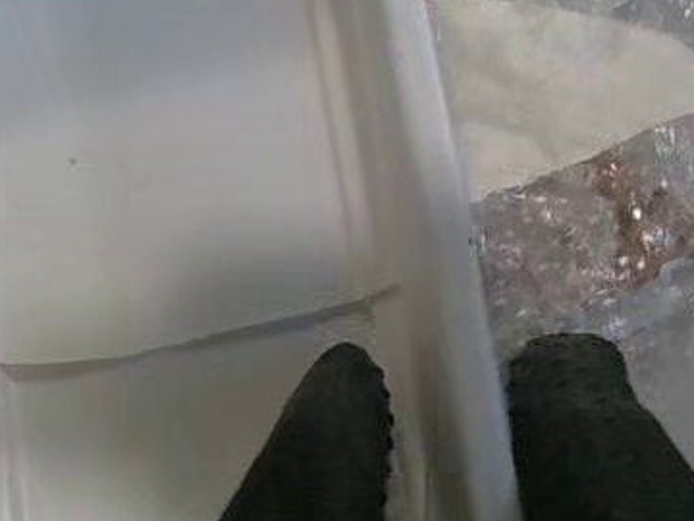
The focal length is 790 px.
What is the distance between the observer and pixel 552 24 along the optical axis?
0.368 feet

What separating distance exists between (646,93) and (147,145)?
7.7cm

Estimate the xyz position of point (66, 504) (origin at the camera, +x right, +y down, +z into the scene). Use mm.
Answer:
(-44, 38, 121)

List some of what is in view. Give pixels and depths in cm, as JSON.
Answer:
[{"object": "white plastic tray", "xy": [124, 203], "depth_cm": 12.8}]

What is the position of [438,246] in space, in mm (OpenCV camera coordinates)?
(9, -1, 75)

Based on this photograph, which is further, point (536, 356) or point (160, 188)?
point (160, 188)

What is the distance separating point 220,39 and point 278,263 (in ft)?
0.130

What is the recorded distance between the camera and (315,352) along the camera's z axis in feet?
0.380

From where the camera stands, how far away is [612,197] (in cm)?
10.4

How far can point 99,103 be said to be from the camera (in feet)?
0.437

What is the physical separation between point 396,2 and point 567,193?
0.118 ft

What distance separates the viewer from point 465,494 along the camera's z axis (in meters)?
0.073

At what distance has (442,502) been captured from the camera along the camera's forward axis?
0.077 m

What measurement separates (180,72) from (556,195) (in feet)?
0.215

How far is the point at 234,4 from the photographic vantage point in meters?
0.132

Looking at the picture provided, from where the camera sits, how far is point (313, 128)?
0.125 m

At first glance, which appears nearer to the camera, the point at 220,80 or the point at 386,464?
the point at 386,464

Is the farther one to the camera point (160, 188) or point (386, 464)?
point (160, 188)
